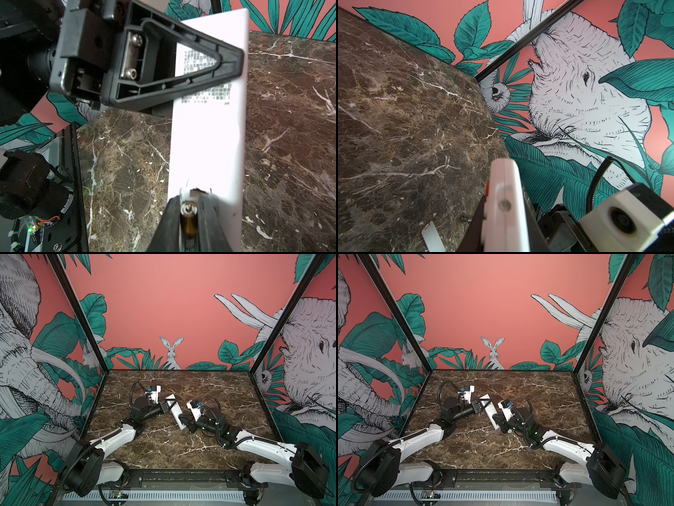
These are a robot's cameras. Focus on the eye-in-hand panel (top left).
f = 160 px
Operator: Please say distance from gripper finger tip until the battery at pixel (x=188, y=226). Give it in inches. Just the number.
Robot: 0.7
